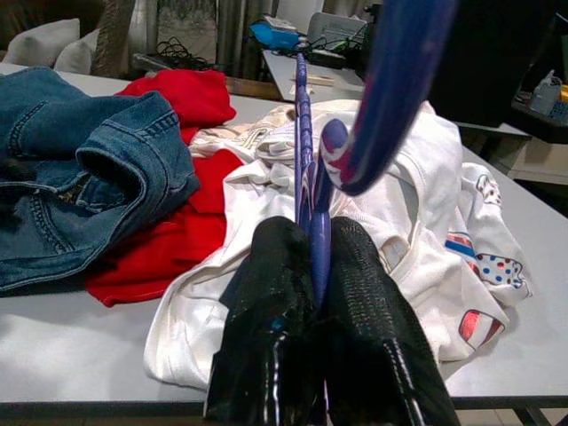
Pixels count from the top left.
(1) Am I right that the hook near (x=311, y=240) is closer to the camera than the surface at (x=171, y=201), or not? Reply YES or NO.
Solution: YES
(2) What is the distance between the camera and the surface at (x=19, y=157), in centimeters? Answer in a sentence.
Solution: From the lens, the surface at (x=19, y=157) is about 33.1 cm away.
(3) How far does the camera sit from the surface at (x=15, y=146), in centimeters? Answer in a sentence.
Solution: The estimated depth of the surface at (x=15, y=146) from the camera is 32.3 cm.
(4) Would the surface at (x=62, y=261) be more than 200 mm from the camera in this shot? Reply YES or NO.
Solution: YES
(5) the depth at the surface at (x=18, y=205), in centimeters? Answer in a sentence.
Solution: From the lens, the surface at (x=18, y=205) is about 28.2 cm away.
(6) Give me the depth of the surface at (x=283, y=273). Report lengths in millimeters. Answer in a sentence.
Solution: From where the picture was taken, the surface at (x=283, y=273) is about 66 mm away.
